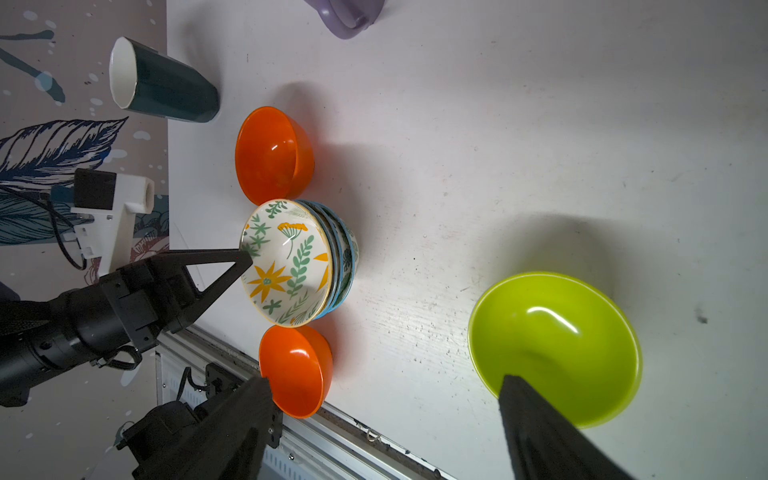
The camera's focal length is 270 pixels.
the lime green bowl at (553, 345) ahead of fingertips along the approach axis:
110 millimetres
TCP lateral offset to the lime green bowl at (553, 345):
Right by 147 millimetres
